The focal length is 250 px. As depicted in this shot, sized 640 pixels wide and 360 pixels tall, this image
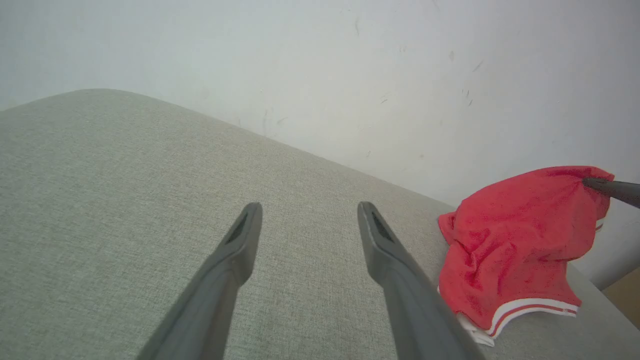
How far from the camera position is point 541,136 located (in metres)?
0.571

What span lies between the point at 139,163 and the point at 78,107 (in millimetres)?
173

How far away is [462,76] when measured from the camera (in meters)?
0.514

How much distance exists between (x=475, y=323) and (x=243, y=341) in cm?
20.7

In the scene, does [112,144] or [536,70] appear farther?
[536,70]

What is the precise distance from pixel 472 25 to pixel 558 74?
22.7cm

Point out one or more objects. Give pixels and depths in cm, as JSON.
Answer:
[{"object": "garment", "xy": [520, 240], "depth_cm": 26.9}, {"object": "white wall", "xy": [349, 75], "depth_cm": 52.3}]

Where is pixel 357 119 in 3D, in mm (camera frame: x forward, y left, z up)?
(570, -90, 125)

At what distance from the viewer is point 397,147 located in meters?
0.601

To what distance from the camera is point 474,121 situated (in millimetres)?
560

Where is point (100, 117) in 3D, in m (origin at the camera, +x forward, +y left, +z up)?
(0.315, 0.284, 0.073)

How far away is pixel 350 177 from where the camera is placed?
0.414m

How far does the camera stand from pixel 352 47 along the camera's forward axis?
496 mm

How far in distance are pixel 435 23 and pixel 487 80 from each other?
169 millimetres

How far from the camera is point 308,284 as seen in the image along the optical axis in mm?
208

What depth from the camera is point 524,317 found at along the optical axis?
0.275 meters

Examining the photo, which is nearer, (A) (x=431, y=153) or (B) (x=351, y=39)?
(B) (x=351, y=39)

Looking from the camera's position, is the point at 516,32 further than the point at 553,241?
Yes
